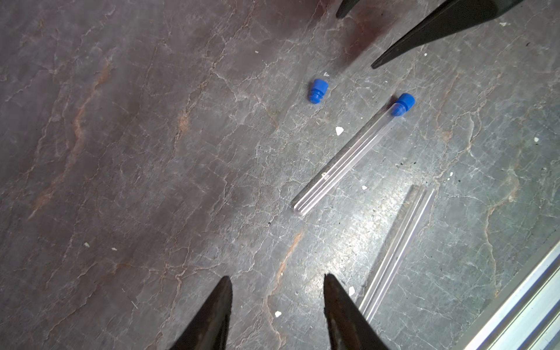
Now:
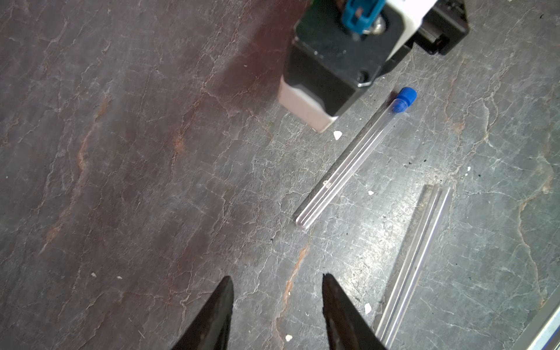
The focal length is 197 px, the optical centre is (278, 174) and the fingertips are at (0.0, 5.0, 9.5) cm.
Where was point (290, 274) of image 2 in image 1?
[284, 256]
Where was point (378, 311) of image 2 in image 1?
[360, 294]
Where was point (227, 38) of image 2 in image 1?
[240, 21]
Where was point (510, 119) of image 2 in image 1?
[491, 133]
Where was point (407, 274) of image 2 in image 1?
[388, 263]
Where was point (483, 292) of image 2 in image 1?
[450, 282]
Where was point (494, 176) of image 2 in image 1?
[471, 182]
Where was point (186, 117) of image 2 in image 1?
[192, 96]
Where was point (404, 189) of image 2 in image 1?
[394, 187]
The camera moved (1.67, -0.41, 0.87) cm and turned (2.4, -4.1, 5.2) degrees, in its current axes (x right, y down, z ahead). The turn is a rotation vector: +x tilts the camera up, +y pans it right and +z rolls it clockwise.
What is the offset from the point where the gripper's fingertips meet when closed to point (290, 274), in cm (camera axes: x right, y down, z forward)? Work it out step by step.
Same point in image 1: (284, 256)
Lens distortion: small
Without the rotation = (284, 256) rotated by (-2.4, 4.1, -5.2) degrees = (306, 265)
Parallax in x = 306 - 290 = 16 px
Pixels from centre = 306 - 278 = 28 px
Depth = (focal length * move right - pixels from centre * move ahead) / parallax = (197 * 1.67 - 28 * 0.87) / 16 = (328.99 - 24.36) / 16 = 304.63 / 16 = 19.0 cm
Right of the camera ≈ 1.2 cm
Down from the camera ≈ 9.1 cm
Offset = (right, down, depth) - fingertips = (1.2, 9.1, 19.0) - (0.0, 5.0, 9.5) = (1.2, 4.1, 9.5) cm
Would the fingertips close on that exact spot? no
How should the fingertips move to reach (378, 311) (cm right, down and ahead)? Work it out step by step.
Same point in image 1: (360, 294)
Lens distortion: small
Without the rotation = (360, 294) rotated by (-2.4, 4.1, -5.2) degrees = (391, 301)
Parallax in x = 391 - 378 = 13 px
Pixels from centre = 391 - 278 = 113 px
Depth = (focal length * move right - pixels from centre * move ahead) / parallax = (197 * 1.67 - 113 * 0.87) / 13 = (328.99 - 98.31) / 13 = 230.68 / 13 = 17.7 cm
Right of the camera ≈ 8.9 cm
Down from the camera ≈ 11.6 cm
Offset = (right, down, depth) - fingertips = (8.9, 11.6, 17.7) - (0.0, 5.0, 9.5) = (8.9, 6.6, 8.2) cm
Would the fingertips close on that exact spot? no
